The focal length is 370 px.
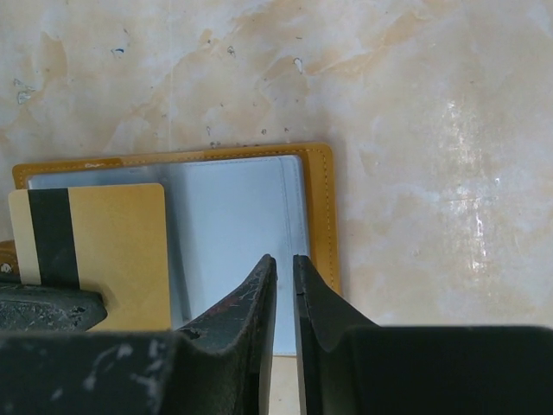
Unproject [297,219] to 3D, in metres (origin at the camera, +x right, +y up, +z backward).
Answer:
(0.010, -0.005, -0.165)

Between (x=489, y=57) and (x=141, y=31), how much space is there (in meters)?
0.148

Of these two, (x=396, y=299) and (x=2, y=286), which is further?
(x=396, y=299)

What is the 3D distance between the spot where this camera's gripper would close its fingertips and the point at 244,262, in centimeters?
3.3

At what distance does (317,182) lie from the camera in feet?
0.542

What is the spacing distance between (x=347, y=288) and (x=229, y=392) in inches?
5.12

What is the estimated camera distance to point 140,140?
0.182 m

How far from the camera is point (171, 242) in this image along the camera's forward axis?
0.182m

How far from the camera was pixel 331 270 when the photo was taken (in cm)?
17.3

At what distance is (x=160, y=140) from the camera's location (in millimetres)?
179

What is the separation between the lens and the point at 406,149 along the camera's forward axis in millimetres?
155

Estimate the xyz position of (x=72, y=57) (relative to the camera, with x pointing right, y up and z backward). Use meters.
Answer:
(-0.096, 0.071, -0.180)

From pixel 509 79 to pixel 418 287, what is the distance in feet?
0.309

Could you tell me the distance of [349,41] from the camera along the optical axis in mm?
151

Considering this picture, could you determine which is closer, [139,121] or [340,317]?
[340,317]

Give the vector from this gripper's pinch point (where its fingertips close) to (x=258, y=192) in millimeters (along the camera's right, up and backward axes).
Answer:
(-12, 28, -18)

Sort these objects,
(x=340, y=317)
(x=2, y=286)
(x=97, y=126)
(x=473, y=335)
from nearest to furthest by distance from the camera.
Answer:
(x=473, y=335), (x=340, y=317), (x=2, y=286), (x=97, y=126)

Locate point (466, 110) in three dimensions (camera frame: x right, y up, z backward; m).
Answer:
(0.077, 0.039, -0.147)

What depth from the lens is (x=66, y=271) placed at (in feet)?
0.500

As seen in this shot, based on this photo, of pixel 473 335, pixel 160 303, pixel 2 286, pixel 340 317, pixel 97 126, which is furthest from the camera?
pixel 97 126

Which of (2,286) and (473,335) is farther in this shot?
(2,286)

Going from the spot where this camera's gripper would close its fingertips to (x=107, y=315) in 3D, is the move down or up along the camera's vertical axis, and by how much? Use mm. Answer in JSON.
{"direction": "down", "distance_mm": 23}

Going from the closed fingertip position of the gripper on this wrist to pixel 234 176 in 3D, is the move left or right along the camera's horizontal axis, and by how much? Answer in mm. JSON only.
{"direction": "left", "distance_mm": 22}

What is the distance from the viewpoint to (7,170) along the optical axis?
202mm

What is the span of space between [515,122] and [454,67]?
33 mm
